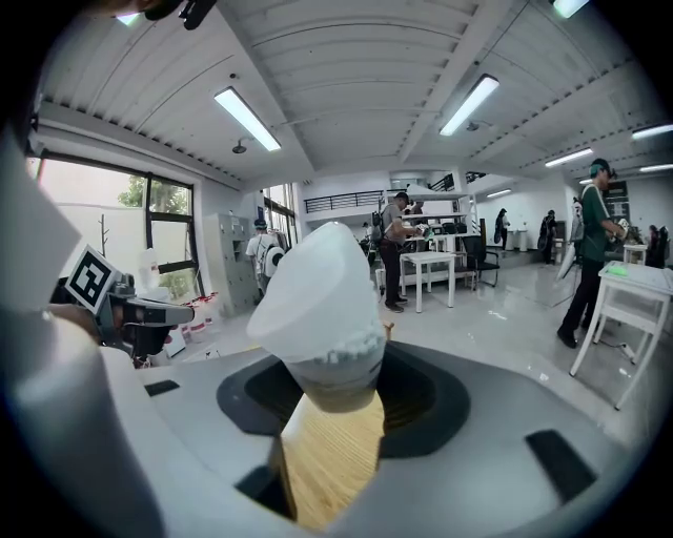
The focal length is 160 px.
how far away is point (370,181) from point (408,150)
Measure in m. Number only. Answer: 2.37
Distance of point (235,296) from the lens in m? Number only. Answer: 2.53
Say the depth of point (464,331). Measure in m. Number only. Answer: 1.40
